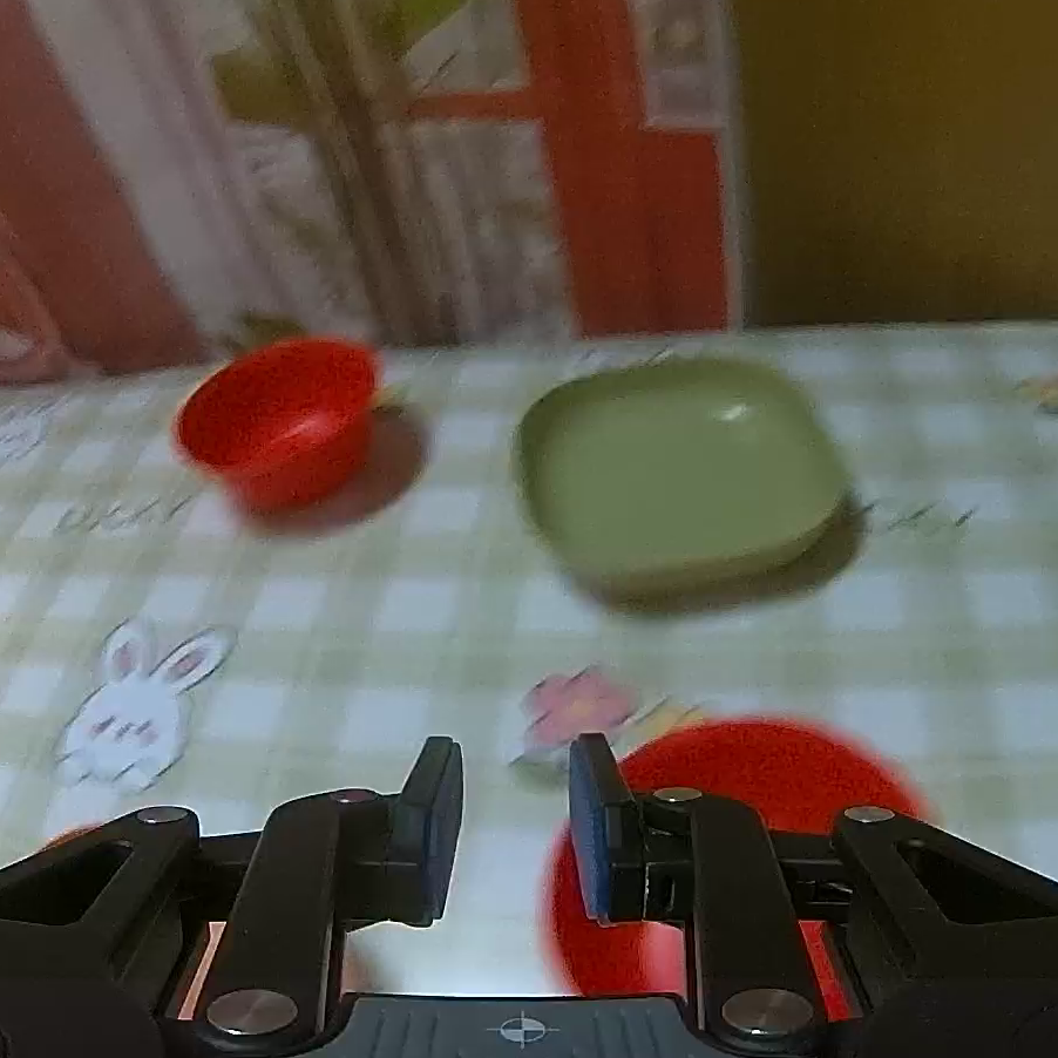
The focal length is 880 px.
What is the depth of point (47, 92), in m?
0.466
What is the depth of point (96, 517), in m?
0.508
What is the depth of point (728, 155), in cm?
47.8
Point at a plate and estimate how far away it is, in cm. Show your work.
Location: (666, 474)
Edge pixels: (525, 504), (830, 442)
Span in pixels = sqrt((830 - 525)^2 + (504 - 442)^2) = 311 px
Actual span ≈ 15.2 cm
Distance from the camera = focal length * actual span / span in pixels = 880 * 15.2 / 311 = 43.0 cm
